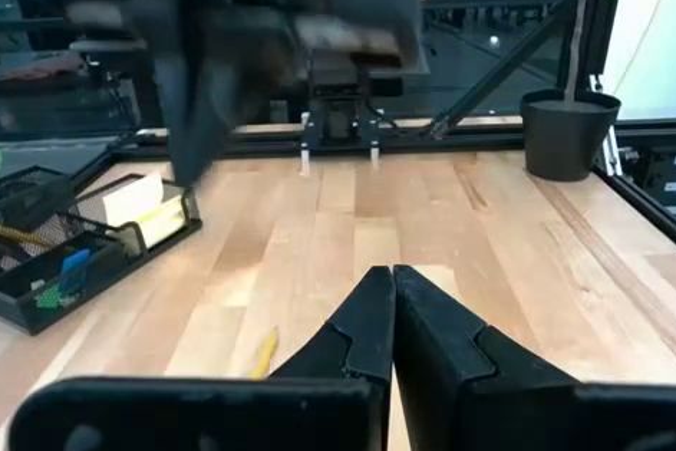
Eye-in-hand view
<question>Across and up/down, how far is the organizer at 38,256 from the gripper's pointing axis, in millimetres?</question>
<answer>left by 299, down by 135</answer>
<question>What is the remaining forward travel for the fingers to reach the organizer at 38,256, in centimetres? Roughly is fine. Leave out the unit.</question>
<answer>30</answer>
